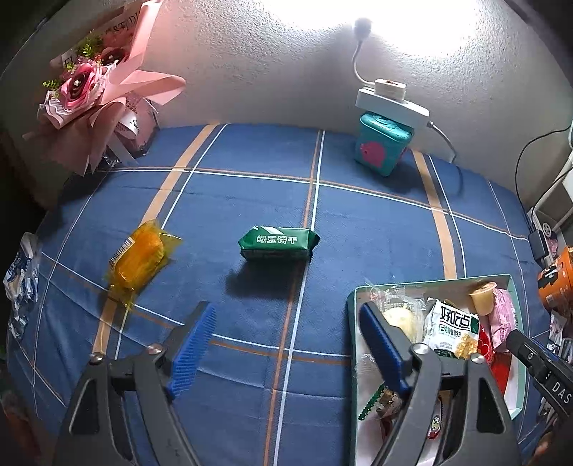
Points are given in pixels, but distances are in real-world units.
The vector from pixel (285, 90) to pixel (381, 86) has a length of 17.2 cm.
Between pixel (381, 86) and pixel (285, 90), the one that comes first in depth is pixel (381, 86).
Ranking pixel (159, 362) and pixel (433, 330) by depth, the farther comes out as pixel (433, 330).
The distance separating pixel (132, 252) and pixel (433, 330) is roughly 31.6 cm.
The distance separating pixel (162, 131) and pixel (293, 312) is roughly 48.5 cm.
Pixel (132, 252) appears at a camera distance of 20.6 cm.
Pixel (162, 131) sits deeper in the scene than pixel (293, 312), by 18.2 cm.
